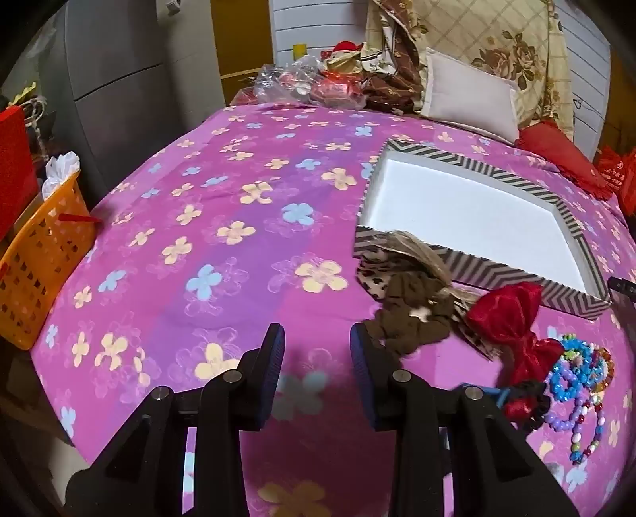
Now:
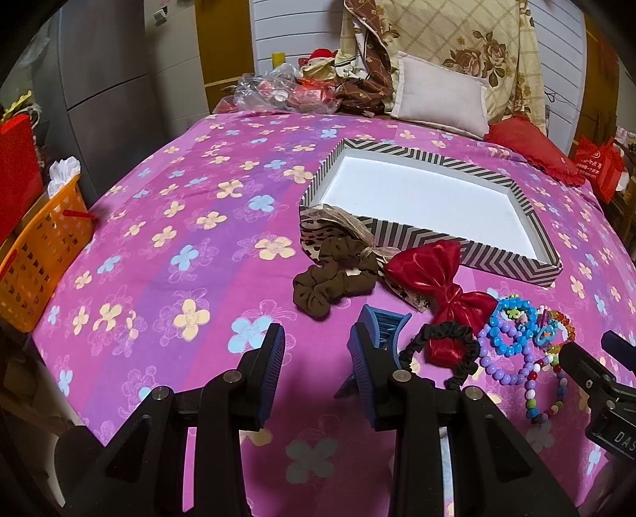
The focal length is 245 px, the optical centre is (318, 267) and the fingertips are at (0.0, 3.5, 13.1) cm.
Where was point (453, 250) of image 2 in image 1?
[535, 295]
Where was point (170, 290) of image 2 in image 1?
[188, 326]
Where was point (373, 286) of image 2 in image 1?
[447, 334]
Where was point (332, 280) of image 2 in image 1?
[407, 332]
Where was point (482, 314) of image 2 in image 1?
[549, 362]
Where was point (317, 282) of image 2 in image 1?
[389, 335]
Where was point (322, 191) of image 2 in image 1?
[372, 202]
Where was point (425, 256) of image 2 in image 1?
[508, 302]
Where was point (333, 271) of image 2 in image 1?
[405, 318]
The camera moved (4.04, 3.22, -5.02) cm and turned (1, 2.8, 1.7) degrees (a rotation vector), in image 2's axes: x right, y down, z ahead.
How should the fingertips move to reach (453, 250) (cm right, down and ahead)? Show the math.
In image 1: (535, 295)
Lens distortion: too large to triangulate
Depth by eye ≈ 18.2 cm
Right of the camera ≈ 11.2 cm
Down from the camera ≈ -1.4 cm
From the fingertips = (right, down, depth) - fingertips = (11.2, -1.4, 18.2) - (0.0, 3.5, 13.1) = (11.2, -4.9, 5.1) cm
Between the fingers? no
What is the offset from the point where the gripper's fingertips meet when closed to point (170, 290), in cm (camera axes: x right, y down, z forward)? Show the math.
In image 1: (188, 326)
Lens distortion: too large to triangulate
Depth by eye ≈ 22.6 cm
Right of the camera ≈ -15.7 cm
Down from the camera ≈ 2.4 cm
From the fingertips = (right, down, depth) - fingertips = (-15.7, 2.4, 22.6) - (0.0, 3.5, 13.1) = (-15.7, -1.1, 9.5) cm
Between the fingers? no
